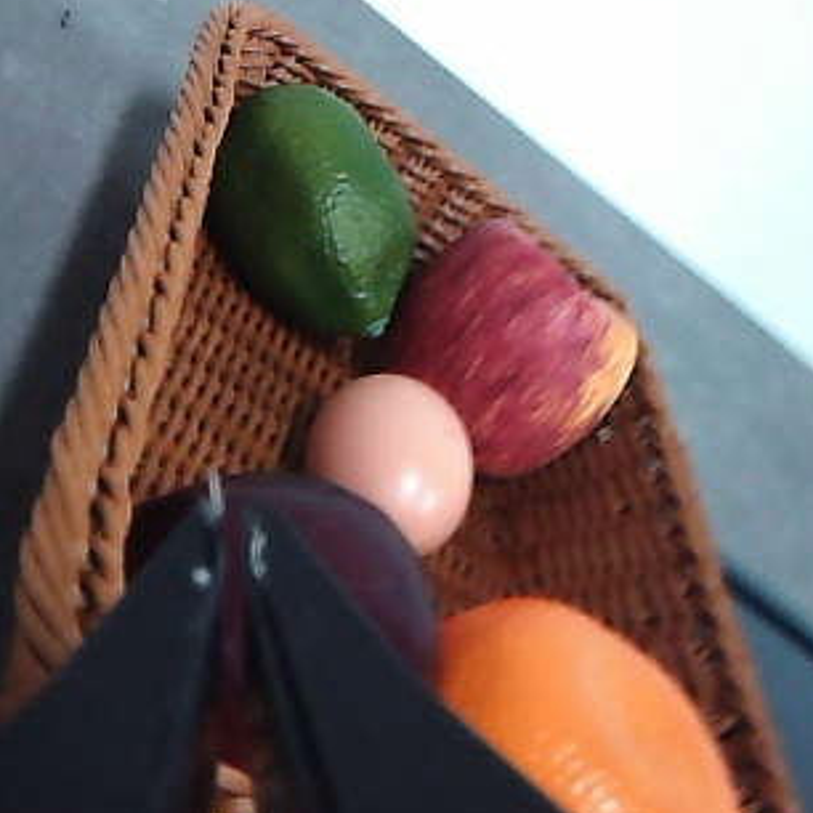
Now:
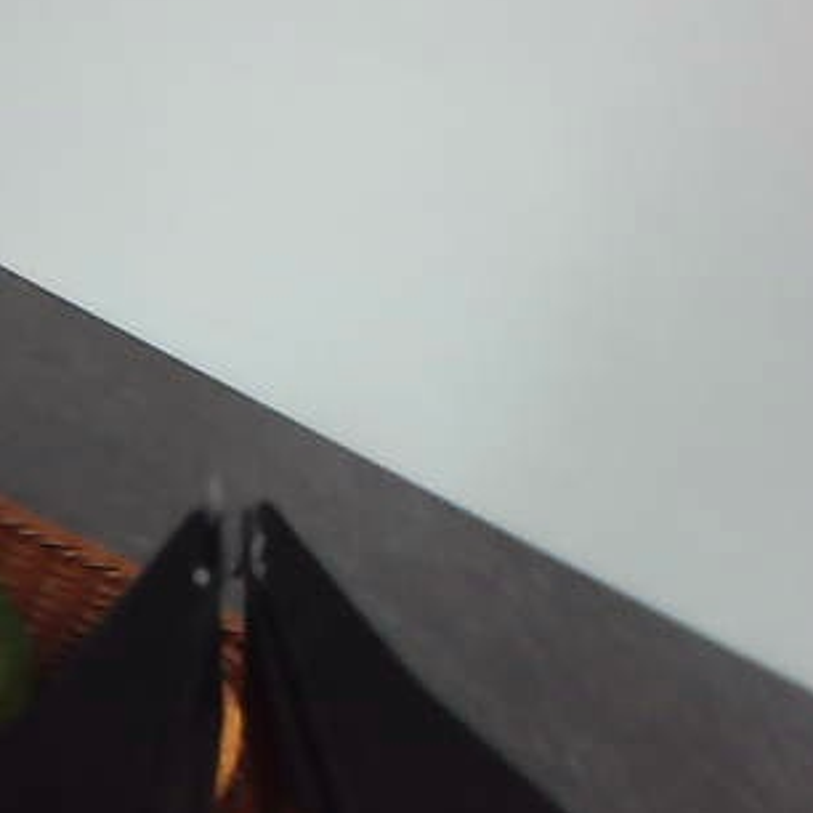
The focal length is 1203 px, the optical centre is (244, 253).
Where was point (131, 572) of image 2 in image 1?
[489, 190]
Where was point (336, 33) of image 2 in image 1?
out of view
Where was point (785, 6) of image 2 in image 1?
out of view
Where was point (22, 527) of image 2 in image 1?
[386, 111]
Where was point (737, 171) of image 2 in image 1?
out of view
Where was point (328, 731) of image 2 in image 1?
on the gripper
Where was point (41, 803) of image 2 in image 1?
on the gripper
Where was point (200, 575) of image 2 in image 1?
on the gripper
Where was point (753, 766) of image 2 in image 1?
out of view
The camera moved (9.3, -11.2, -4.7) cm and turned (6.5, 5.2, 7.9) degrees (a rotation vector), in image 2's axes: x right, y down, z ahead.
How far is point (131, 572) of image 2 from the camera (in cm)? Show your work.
In image 1: (489, 190)
Lens distortion: small
Corrected for the turn = (489, 190) rotated by (-6.5, -5.2, -7.9) degrees = (376, 301)
Parallax in y = 301 - 572 = -271 px
Pixels from centre = 301 - 253 = 48 px
Depth = (focal length * move down - pixels from centre * move ahead) / parallax = (1203 * (-11.2) - 48 * (-4.7)) / (-271) = (-13473.6 - (-225.6)) / (-271) = -13248 / (-271) = 48.9 cm
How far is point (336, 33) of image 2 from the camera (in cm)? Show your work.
In image 1: out of view, so can't triangulate
Depth: about 72.9 cm
